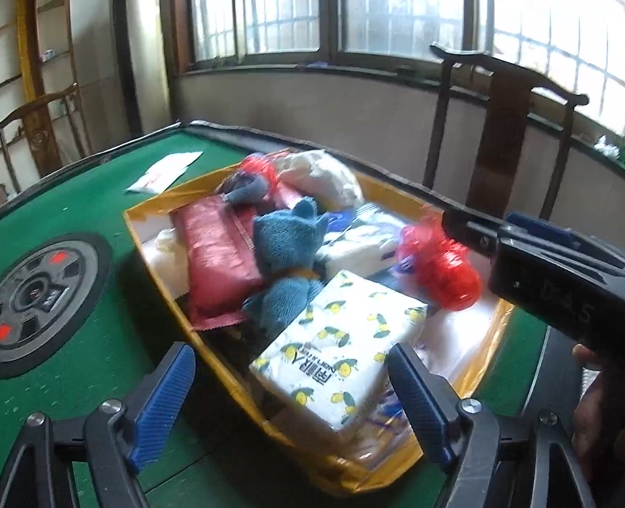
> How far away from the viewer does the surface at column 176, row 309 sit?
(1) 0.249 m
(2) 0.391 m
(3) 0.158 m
(3)
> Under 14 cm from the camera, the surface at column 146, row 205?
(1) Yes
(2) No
(2)
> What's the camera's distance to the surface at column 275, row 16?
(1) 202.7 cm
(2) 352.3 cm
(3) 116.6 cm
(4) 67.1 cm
(3)
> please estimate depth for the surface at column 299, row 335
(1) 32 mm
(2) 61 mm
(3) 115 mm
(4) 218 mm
(3)
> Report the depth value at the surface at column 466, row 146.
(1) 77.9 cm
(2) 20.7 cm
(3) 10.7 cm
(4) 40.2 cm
(1)
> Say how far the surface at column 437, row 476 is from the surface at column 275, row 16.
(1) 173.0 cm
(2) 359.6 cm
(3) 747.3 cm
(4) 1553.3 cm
(1)
